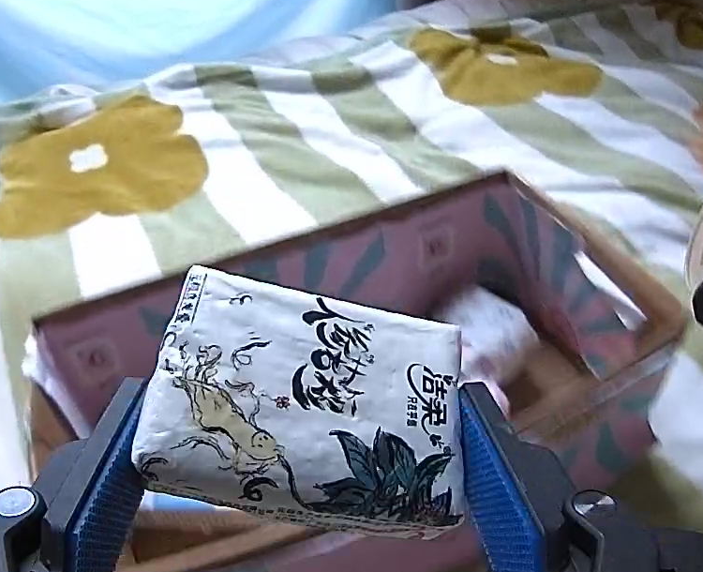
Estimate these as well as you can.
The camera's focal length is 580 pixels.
Can you tell how much farther the camera is from the spot at (87, 7) than from the spot at (683, 173)? Use centimetres. Roughly is fine. Reply in plain English. Answer: Something like 36 cm.
Can you tell how much farther the camera is from the spot at (183, 52) than from the spot at (651, 85)? Use centimetres. Roughly is fine. Reply in plain English. Answer: Something like 35 cm.
Can you tell how much farther the camera is from the spot at (113, 272) than from the spot at (135, 411)? Use centimetres. Roughly is fine. Reply in plain English. Answer: Something like 33 cm.
